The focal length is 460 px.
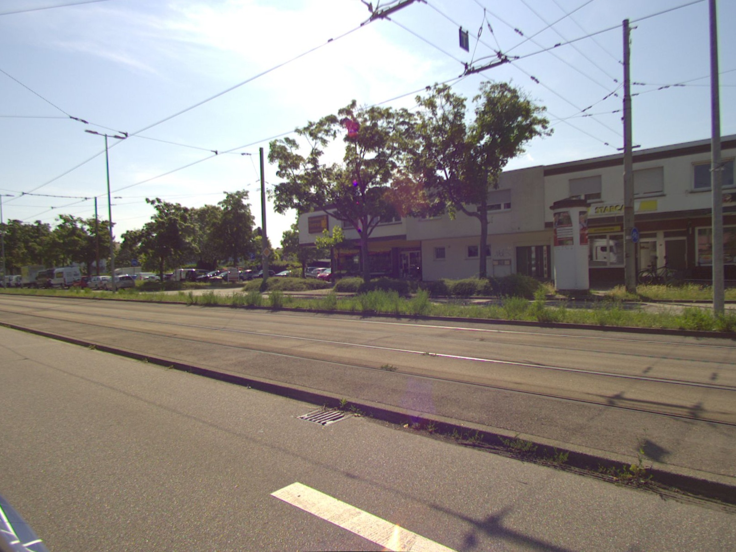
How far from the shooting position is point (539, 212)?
27.6 m

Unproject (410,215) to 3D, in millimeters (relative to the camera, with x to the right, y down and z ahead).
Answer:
(2640, -3670, 28913)

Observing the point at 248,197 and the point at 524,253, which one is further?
the point at 248,197

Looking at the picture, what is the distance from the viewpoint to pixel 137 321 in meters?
15.3

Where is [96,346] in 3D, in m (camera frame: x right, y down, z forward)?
(-5.96, 1.49, 9.95)

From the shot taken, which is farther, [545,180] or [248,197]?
[248,197]

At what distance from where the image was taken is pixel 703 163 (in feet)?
75.0

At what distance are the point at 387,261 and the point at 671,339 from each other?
30.2 metres

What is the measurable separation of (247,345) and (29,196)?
2016 centimetres

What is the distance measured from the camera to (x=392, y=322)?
1241 centimetres

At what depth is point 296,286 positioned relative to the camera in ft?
101

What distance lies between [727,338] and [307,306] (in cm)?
1141

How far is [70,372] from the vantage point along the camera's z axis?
757cm

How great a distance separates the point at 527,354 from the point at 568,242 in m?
14.2

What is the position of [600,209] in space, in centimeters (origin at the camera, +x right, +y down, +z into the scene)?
(1282, -359, 2559)

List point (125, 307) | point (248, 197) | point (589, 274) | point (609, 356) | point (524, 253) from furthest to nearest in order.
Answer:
point (248, 197)
point (524, 253)
point (125, 307)
point (589, 274)
point (609, 356)

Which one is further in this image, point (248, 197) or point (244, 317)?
point (248, 197)

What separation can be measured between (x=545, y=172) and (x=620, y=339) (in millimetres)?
20848

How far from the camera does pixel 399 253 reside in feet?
123

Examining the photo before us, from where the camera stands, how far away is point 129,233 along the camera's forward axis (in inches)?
1815

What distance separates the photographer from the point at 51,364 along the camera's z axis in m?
8.23

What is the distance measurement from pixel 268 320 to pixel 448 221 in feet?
65.8

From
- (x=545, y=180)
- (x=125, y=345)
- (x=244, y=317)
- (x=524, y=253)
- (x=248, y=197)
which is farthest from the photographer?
(x=248, y=197)
